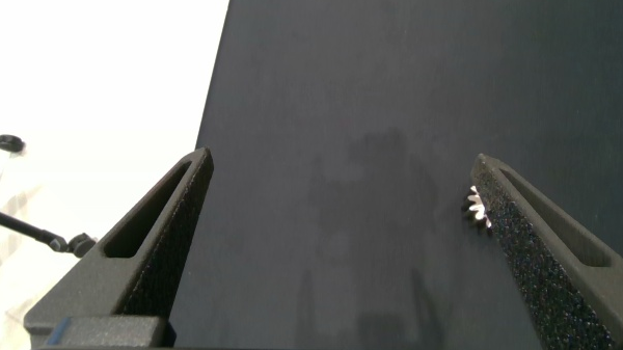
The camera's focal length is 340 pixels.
<question>How far off is pixel (442, 77) from whoever took this picture?</question>
<answer>Roughly 39.2 centimetres from the viewpoint.</answer>
<question>How far is pixel (80, 287) from me, looking through this camera?</question>
<answer>It's 7.0 centimetres away.</answer>
<question>Depth estimate for pixel (126, 224), please.</question>
<answer>I'd say 8.4 centimetres.</answer>
<question>Which of these is closer to the viewer: pixel (152, 90) or pixel (84, 270)?</question>
<answer>Pixel (84, 270) is nearer the lens.</answer>
<question>Checking: how far is pixel (366, 109) from my camera right now?</question>
<answer>Roughly 39.5 centimetres.</answer>
<question>what is distance between pixel (442, 77) and pixel (551, 51)</question>
<answer>I get 12.6 centimetres.</answer>
<question>Pixel (551, 51): more than 20 centimetres from the lens or not? (Y/N)</question>
<answer>Y</answer>
